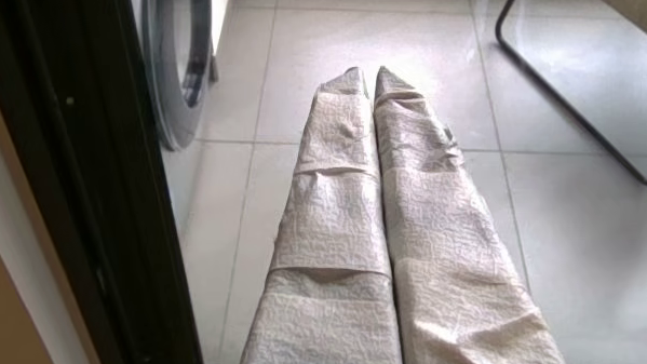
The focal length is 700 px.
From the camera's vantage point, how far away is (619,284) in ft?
4.310

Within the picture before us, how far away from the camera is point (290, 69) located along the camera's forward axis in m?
1.666

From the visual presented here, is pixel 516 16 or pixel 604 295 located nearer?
pixel 604 295

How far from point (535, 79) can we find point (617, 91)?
0.611ft

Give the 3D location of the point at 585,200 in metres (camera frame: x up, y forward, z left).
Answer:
(-0.040, 1.439, -0.532)

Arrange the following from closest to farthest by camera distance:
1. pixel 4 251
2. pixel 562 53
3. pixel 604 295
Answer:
1. pixel 4 251
2. pixel 604 295
3. pixel 562 53

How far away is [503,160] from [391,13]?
0.529 meters

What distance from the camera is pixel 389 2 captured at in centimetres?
183.8

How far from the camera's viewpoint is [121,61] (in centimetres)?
64.9

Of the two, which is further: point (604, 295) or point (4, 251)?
point (604, 295)

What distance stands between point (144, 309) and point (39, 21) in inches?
17.38

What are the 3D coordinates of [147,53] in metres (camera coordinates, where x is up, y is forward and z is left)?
(0.169, 0.937, 0.234)

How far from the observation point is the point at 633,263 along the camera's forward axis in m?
1.346

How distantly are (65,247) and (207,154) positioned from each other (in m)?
0.737

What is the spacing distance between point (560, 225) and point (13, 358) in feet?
3.368

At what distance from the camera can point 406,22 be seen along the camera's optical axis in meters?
1.789

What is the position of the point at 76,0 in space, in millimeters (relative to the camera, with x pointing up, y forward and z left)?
(156, 605, 214)

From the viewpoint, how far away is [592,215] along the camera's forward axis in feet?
4.642

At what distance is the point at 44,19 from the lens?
61.8cm

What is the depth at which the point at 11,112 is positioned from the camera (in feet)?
2.053

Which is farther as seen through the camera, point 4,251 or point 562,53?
point 562,53

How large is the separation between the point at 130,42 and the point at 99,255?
11.80 inches

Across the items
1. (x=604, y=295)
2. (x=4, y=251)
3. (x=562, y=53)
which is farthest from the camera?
(x=562, y=53)
